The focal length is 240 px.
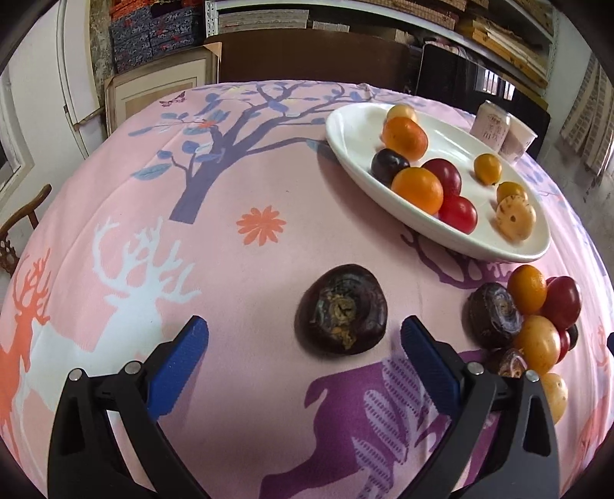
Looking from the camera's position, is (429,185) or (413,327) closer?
(413,327)

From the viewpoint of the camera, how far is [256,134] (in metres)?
0.231

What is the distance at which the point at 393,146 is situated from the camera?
0.192m

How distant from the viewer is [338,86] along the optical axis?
36.6 centimetres

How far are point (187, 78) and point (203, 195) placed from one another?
0.995m

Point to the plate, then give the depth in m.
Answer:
[345,127], 0.211 m

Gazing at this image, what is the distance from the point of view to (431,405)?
9.1 centimetres

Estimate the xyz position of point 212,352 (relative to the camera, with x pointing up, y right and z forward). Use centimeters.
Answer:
(-5.0, -4.6, 10.6)

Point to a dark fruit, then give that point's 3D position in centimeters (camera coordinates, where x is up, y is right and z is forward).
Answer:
(341,307), at (-2.4, 1.7, 10.4)

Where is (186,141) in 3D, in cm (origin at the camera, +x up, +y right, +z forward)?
(13.0, -13.6, 22.9)

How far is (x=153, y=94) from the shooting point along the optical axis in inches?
28.96

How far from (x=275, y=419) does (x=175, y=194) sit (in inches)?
7.02

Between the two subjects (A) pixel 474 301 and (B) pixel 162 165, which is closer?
(A) pixel 474 301

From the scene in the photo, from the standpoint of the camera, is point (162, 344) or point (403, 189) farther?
point (403, 189)

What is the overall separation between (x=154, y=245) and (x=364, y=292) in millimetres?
139

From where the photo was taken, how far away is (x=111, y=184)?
17.4 centimetres

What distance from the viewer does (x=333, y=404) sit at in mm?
94

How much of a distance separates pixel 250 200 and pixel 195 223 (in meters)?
0.043

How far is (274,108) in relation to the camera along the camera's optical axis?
0.282 m
